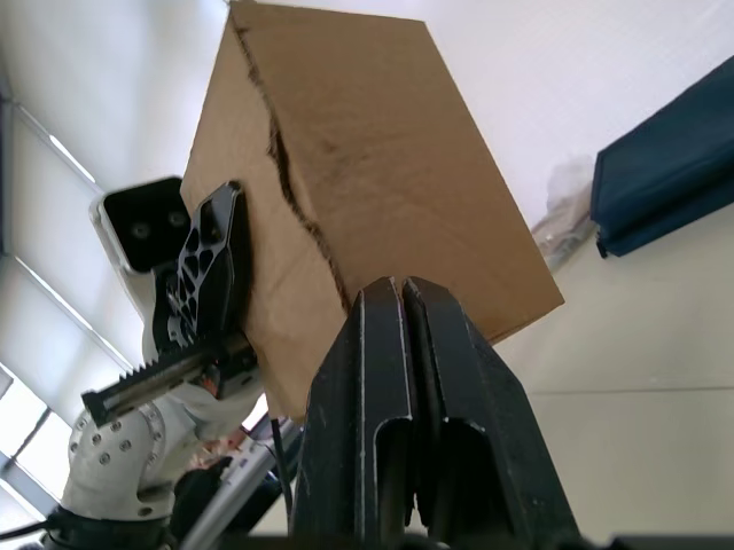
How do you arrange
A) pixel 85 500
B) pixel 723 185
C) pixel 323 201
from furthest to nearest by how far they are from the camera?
1. pixel 723 185
2. pixel 85 500
3. pixel 323 201

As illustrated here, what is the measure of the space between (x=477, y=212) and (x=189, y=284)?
0.108 metres

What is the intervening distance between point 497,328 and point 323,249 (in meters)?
0.051

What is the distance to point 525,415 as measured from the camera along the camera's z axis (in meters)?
0.062

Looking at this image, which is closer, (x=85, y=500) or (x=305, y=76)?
(x=305, y=76)

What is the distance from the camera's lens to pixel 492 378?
0.216 feet

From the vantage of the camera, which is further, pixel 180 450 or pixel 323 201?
pixel 180 450

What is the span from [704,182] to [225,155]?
42.6 cm

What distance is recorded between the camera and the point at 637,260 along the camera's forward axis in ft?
1.574

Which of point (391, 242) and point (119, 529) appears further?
point (119, 529)

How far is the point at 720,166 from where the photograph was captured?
1.232 feet

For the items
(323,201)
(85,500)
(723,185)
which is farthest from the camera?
(723,185)

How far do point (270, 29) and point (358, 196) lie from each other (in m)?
0.052

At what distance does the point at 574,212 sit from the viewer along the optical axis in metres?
0.587

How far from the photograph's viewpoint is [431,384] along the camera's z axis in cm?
6.4

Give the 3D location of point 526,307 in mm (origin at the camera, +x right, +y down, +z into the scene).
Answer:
(46, 10, 127)

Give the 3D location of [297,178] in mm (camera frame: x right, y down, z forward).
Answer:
(-17, -23, 112)

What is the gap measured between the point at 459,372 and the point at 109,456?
0.787 ft

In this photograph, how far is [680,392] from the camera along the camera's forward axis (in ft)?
0.924

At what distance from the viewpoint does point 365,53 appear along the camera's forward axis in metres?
0.134

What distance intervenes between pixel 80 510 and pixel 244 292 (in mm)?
174

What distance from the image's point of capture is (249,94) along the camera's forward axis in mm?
117

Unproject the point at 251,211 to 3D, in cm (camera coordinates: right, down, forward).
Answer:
(-3.4, -1.8, 13.4)
